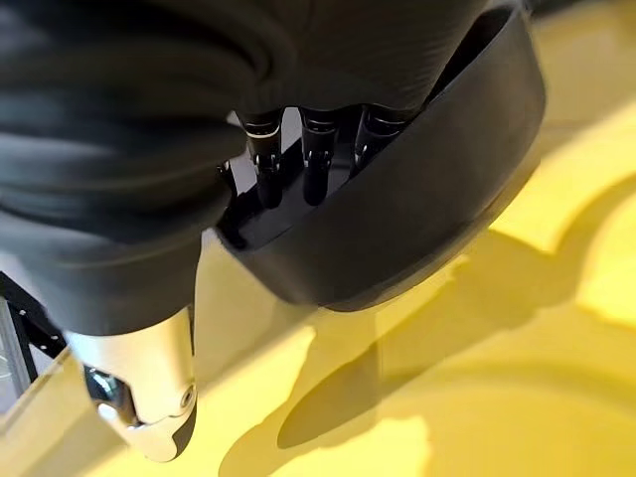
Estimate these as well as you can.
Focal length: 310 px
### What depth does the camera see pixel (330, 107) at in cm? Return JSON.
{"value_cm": 8.1}

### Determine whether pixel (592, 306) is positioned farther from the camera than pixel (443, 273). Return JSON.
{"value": false}

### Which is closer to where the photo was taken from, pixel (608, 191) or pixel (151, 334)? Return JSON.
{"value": "pixel (151, 334)"}

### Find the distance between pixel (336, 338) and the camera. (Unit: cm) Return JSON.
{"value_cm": 15.2}

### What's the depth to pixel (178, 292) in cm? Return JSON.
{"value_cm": 6.7}

